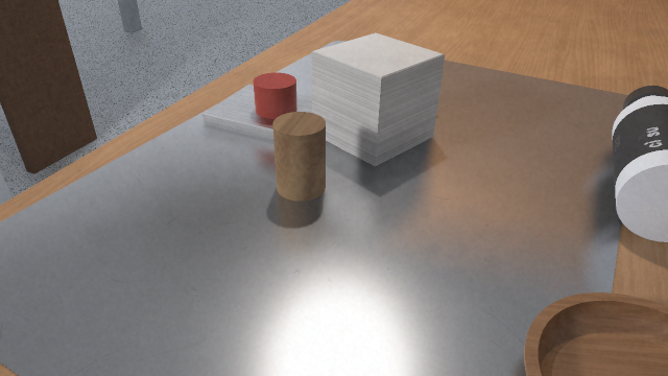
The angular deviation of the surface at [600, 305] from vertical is 16°.
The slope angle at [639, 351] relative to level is 0°.
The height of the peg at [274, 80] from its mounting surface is 2 cm.
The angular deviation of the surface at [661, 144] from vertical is 68°.
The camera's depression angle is 34°.
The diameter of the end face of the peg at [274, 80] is 3 cm.
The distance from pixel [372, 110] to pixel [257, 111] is 9 cm.
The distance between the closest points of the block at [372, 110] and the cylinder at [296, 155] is 3 cm.
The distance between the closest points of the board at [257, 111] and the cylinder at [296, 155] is 3 cm.
